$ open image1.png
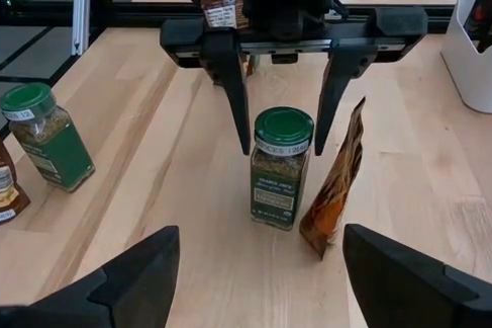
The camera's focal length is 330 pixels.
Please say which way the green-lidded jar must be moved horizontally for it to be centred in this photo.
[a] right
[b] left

a

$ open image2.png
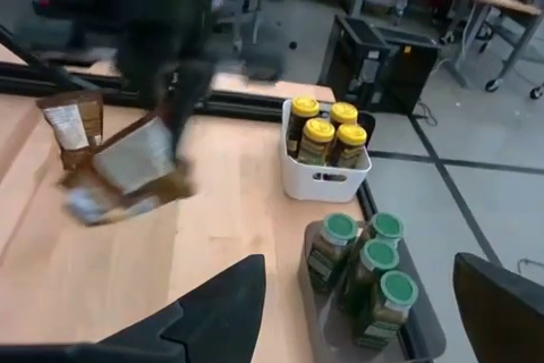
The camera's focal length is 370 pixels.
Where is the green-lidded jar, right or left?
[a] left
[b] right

b

